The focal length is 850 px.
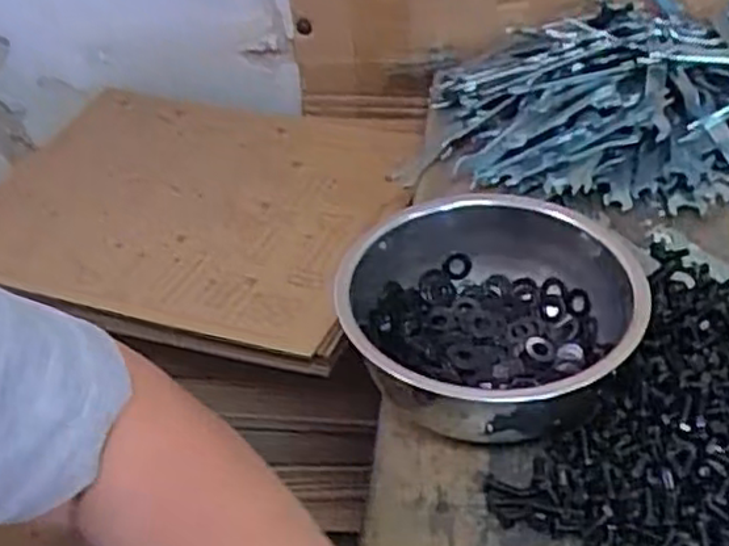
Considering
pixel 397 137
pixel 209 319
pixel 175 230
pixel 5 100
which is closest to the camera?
pixel 209 319

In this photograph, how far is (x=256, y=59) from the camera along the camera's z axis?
872 millimetres

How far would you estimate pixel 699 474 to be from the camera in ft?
1.410

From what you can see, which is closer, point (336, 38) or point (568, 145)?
point (568, 145)

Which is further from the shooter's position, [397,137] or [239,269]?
[397,137]

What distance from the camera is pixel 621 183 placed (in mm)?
651

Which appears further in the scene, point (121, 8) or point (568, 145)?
point (121, 8)

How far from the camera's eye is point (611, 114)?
0.670m

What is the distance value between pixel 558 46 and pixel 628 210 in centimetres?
16.4

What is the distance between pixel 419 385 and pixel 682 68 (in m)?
0.423

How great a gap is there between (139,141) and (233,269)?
225 mm

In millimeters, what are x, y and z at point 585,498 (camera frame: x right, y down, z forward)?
(113, 116, 436)

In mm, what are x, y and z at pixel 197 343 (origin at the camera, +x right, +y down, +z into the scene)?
(-124, 52, 634)

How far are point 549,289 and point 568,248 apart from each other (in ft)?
0.112

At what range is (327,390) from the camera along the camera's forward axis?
2.327 ft

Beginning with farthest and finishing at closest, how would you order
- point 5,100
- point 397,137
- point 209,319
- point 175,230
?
point 5,100 > point 397,137 > point 175,230 > point 209,319

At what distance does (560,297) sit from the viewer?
54.6 cm

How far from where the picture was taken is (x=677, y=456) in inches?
17.33

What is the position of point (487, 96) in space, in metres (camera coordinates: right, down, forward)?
(0.103, -0.147, 0.708)

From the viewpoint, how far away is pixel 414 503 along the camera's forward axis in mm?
455

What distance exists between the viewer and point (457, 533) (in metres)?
0.443

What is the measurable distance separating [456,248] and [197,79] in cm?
44.4

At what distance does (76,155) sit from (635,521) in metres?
0.613
